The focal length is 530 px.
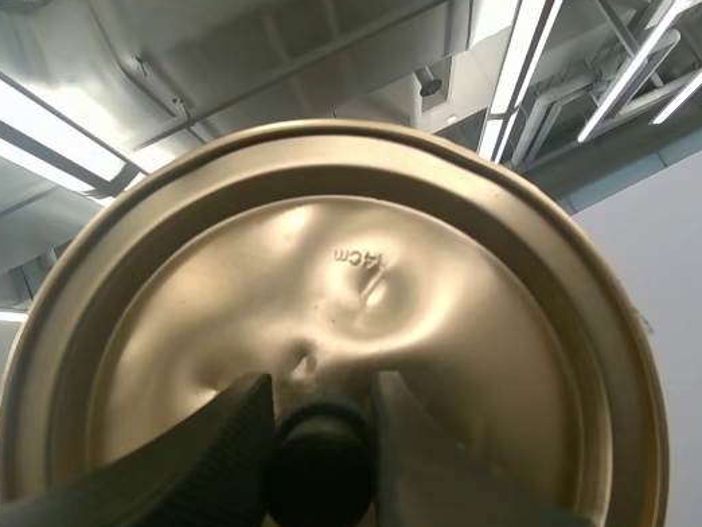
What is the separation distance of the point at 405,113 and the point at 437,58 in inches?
23.81

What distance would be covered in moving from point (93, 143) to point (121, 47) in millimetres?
271

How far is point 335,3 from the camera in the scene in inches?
59.34

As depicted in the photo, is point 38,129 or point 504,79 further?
point 504,79

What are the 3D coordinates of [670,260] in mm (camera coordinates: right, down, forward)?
(232, -2, 368)

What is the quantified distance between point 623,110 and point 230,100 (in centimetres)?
317.3

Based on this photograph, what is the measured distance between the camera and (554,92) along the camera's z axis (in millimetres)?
3121

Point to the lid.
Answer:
[340,266]

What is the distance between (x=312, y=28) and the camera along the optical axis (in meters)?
1.571

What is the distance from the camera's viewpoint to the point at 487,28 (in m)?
1.897

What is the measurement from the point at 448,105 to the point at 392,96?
569 mm

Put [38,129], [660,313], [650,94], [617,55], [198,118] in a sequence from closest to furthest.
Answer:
[660,313], [38,129], [198,118], [617,55], [650,94]

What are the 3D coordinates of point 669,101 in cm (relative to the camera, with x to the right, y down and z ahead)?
(236.8, -121.0, 376.4)

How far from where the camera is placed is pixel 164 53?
57.56 inches

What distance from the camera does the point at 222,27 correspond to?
144.8cm

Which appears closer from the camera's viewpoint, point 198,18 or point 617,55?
point 198,18

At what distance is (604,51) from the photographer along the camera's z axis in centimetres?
296.2

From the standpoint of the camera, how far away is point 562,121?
3.918m
